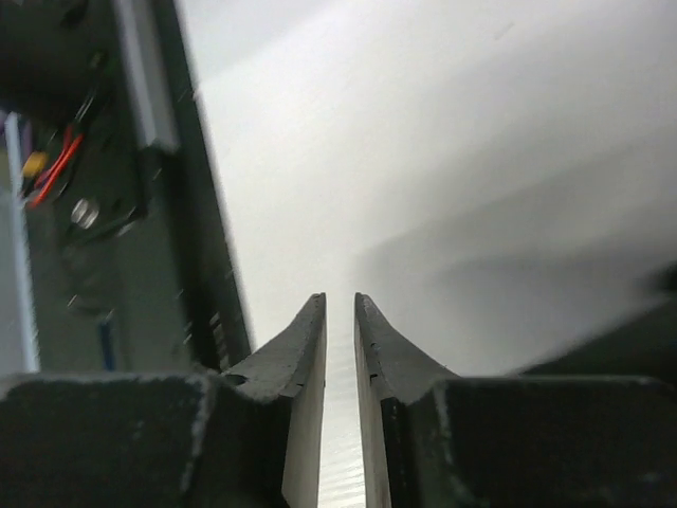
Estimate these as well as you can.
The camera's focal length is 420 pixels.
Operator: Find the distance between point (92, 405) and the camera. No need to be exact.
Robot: Depth: 3 cm.
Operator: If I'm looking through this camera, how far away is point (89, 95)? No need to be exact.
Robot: Maybe 27 cm.
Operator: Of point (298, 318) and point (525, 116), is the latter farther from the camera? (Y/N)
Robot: Y
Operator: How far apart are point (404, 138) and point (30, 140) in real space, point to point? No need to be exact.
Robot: That's roughly 27 cm.
